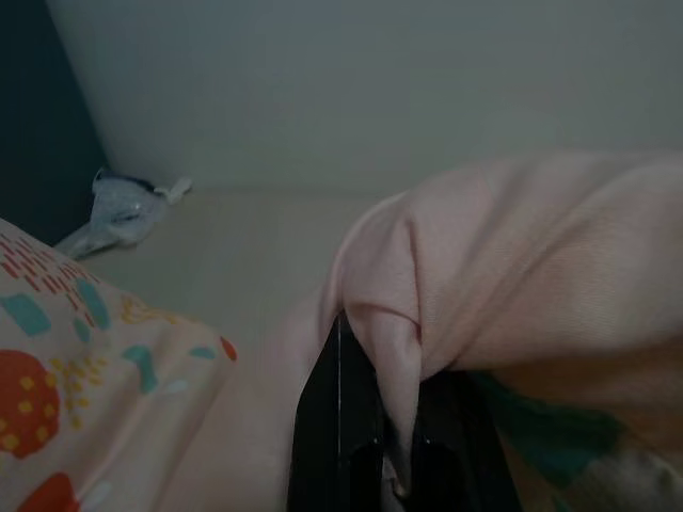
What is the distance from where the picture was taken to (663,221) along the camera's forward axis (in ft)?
0.219

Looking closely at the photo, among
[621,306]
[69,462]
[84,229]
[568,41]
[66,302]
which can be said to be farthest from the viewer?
[84,229]

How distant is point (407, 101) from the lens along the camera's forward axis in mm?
881

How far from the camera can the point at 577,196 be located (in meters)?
0.073

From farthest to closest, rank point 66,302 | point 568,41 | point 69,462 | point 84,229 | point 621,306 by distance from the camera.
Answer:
point 84,229 > point 568,41 > point 66,302 > point 69,462 > point 621,306

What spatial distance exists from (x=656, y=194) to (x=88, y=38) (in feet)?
3.742

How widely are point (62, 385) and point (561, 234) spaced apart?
18.9 centimetres

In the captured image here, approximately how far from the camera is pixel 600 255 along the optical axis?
6.6 centimetres

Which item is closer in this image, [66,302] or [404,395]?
[404,395]

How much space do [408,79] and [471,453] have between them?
34.93 inches

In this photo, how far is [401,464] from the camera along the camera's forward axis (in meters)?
0.068

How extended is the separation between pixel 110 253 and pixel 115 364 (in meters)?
0.793

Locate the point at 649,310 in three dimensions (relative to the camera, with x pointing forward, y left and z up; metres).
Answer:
(0.061, -0.043, -0.008)

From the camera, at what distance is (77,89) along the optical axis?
0.964 m

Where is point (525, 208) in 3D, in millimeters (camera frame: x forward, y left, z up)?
(77, -33, 8)

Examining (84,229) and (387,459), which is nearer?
(387,459)

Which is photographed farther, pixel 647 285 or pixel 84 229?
pixel 84 229

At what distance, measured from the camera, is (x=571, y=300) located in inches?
2.55

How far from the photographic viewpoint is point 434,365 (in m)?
0.070

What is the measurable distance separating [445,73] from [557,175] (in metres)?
0.852

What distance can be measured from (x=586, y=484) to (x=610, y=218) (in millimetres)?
45

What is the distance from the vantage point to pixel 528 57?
82.3cm

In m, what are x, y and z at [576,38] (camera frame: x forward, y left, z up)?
(0.804, -0.434, 0.399)
